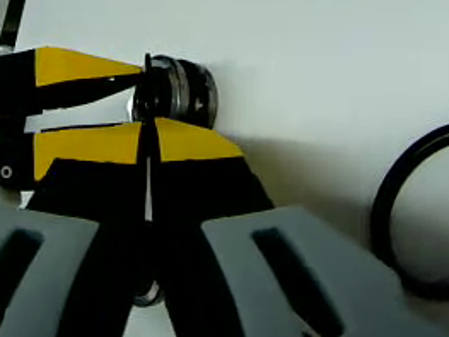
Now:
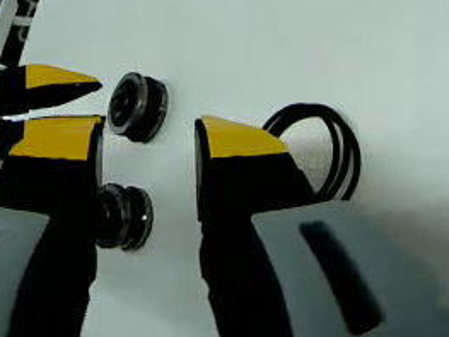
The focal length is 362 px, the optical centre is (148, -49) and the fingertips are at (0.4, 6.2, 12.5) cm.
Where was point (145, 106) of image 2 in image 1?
[188, 104]
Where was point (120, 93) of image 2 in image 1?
[144, 89]
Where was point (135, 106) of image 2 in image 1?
[172, 106]
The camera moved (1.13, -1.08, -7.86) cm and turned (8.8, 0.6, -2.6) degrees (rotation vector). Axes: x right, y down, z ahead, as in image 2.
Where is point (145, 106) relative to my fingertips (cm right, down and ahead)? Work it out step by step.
In image 1: (188, 104)
Lens distortion: large, but it mostly cancels out here
With the camera's turn undone = (188, 104) rotated by (-8.8, -0.6, 2.6) degrees = (178, 176)
Shift in y = 176 - 106 = 70 px
Pixels from centre = 176 - (-49) = 225 px
Depth = (focal length * move down - pixels from centre * move ahead) / shift = (362 * (-1.08) - 225 * (-7.86)) / 70 = (-390.96 - (-1768.5)) / 70 = 1377.54 / 70 = 19.7 cm
Right of the camera: about -0.2 cm
Down from the camera: about 9.0 cm
Offset = (right, down, depth) - fingertips = (-0.2, 9.0, 19.7) - (0.4, 6.2, 12.5) = (-0.6, 2.8, 7.2) cm
Between the fingers? no
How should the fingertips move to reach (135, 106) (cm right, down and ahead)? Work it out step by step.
In image 1: (172, 106)
Lens distortion: large, but it mostly cancels out here
With the camera's turn undone = (172, 106) rotated by (-8.8, -0.6, 2.6) degrees = (161, 178)
Shift in y = 178 - 106 = 72 px
Pixels from centre = 178 - (-49) = 227 px
Depth = (focal length * move down - pixels from centre * move ahead) / shift = (362 * (-1.08) - 227 * (-7.86)) / 72 = (-390.96 - (-1784.22)) / 72 = 1393.26 / 72 = 19.4 cm
Right of the camera: about -0.7 cm
Down from the camera: about 8.9 cm
Offset = (right, down, depth) - fingertips = (-0.7, 8.9, 19.4) - (0.4, 6.2, 12.5) = (-1.1, 2.7, 6.9) cm
Between the fingers? no
